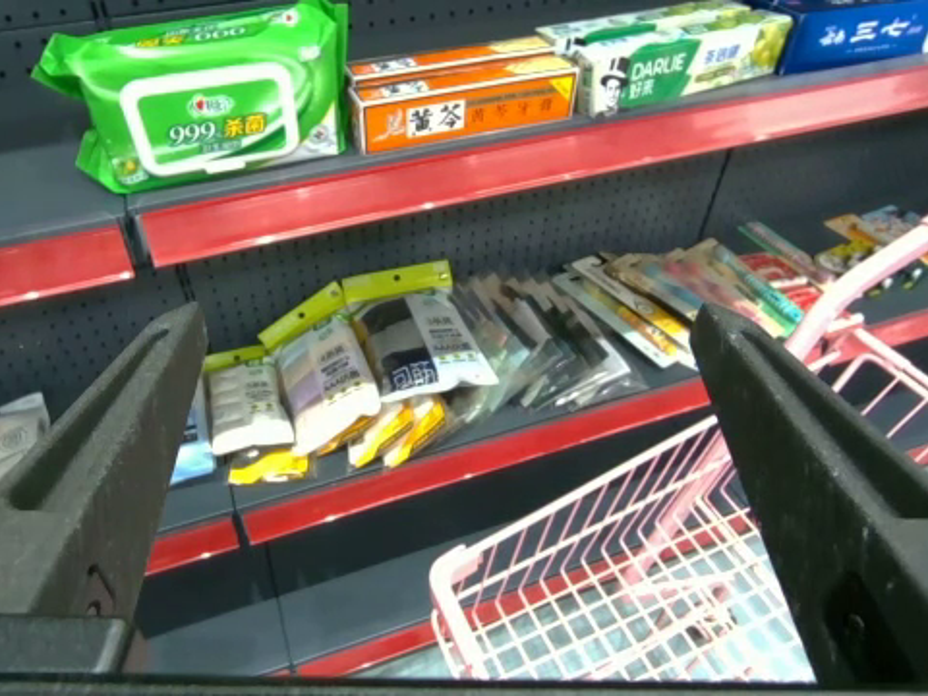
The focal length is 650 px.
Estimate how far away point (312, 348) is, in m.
0.843
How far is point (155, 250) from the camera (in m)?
0.472
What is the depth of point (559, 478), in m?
1.122
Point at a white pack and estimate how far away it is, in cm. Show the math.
Pixel: (250, 424)
Opposite edges: (210, 405), (279, 394)
Apparent size = √((279 - 210)² + (405 - 394)²) = 70 px
True size ≈ 8.6 cm
Depth = focal length · true size / apparent size = 650 · 8.6 / 70 = 79.9 cm
